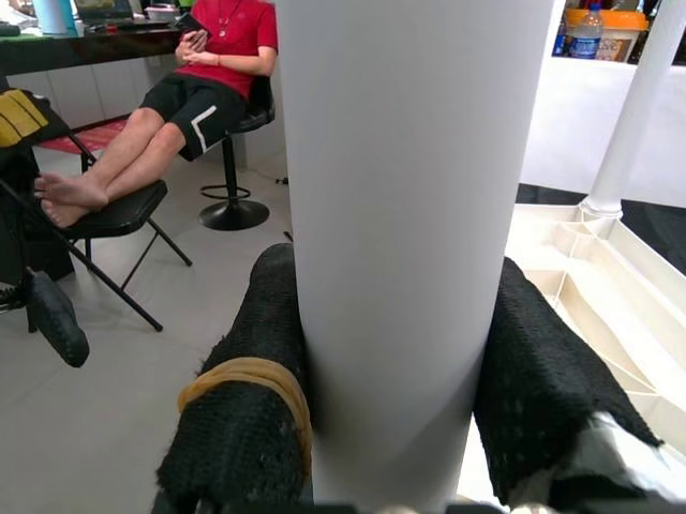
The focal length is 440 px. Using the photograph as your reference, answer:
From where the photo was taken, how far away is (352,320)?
0.06 metres

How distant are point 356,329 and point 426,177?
0.076 ft

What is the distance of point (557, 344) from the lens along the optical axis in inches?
2.37

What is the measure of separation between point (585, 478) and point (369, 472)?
0.03 meters

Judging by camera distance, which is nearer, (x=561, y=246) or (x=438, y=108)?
(x=438, y=108)

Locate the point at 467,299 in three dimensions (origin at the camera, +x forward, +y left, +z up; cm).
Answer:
(6.0, -1.8, -0.7)

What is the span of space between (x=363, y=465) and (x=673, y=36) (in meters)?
0.62

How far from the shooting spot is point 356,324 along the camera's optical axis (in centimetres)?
6.1

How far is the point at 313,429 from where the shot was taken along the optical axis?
78 mm

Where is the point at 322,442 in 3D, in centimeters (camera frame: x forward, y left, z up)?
(7.7, 0.4, -3.4)

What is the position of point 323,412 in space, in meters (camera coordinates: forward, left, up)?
(0.073, 0.003, -0.027)

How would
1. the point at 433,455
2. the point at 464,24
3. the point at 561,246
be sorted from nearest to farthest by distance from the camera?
the point at 464,24
the point at 433,455
the point at 561,246

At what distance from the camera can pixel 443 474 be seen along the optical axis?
0.08 meters

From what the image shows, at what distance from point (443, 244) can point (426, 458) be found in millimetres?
40

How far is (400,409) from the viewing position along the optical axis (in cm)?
6.6

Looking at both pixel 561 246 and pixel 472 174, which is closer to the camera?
pixel 472 174

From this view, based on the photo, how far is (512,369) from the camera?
0.203ft

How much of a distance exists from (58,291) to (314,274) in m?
0.28

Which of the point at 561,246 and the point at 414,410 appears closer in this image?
the point at 414,410

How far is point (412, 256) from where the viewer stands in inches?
2.20

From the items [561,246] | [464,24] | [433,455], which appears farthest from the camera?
[561,246]

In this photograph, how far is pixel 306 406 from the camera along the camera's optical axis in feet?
0.20
